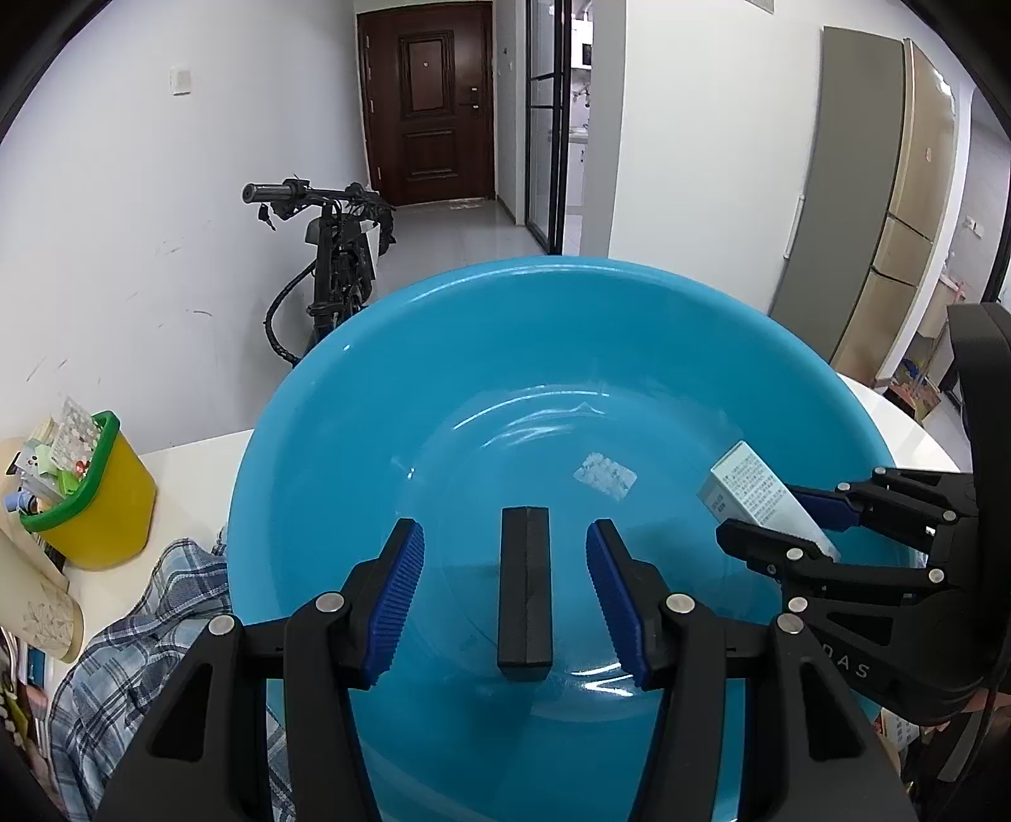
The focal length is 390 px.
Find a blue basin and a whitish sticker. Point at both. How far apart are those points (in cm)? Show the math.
Blue basin: at (465, 398), depth ~ 26.6 cm
Whitish sticker: at (598, 472), depth ~ 25.7 cm
Gap in the image plane ~ 10.4 cm
Depth gap = 26.6 - 25.7 = 0.9 cm
Distance = sqrt(gap in the image plane**2 + depth gap**2) = sqrt(10.4**2 + 0.9**2) = 10.4 cm
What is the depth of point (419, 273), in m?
2.19
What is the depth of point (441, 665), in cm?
16.6
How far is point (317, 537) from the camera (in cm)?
15.4
